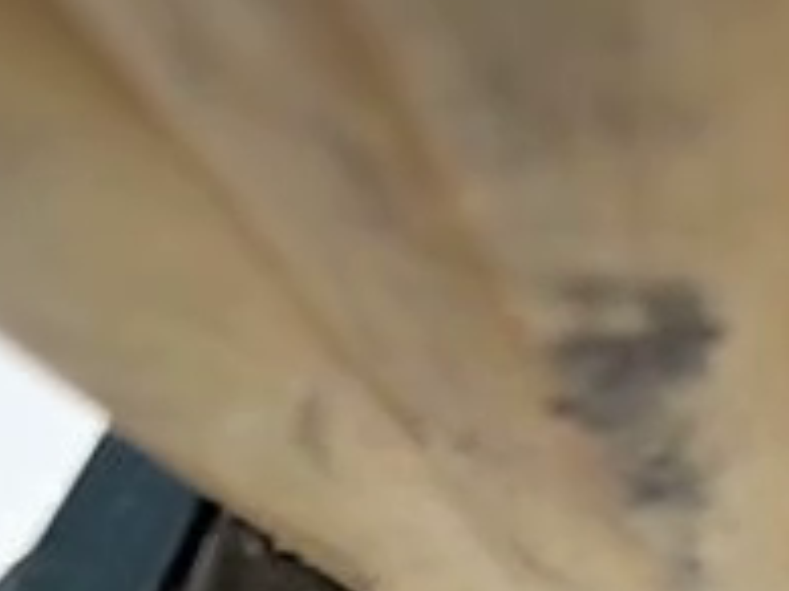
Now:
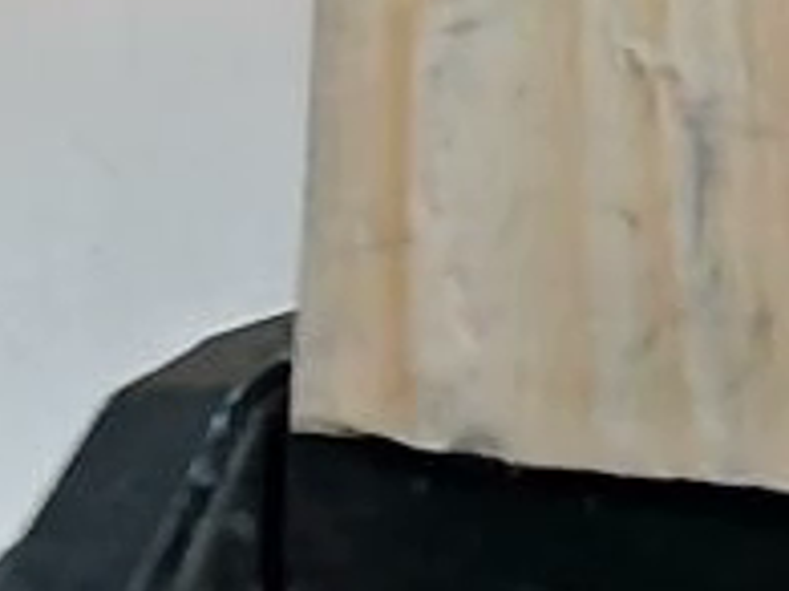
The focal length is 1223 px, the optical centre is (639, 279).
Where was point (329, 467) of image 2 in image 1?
out of view
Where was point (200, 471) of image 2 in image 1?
on the gripper
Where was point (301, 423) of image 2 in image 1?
out of view
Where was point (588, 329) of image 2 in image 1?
out of view
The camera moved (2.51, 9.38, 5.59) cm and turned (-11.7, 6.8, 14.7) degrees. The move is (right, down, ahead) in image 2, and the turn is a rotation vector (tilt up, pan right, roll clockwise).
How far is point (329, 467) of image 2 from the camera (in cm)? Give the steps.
Match in image 1: out of view, so can't triangulate
Estimated depth ≈ 7.1 cm
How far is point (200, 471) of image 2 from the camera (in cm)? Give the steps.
Match in image 1: it moves with the camera, so can't triangulate
Estimated depth ≈ 6.6 cm
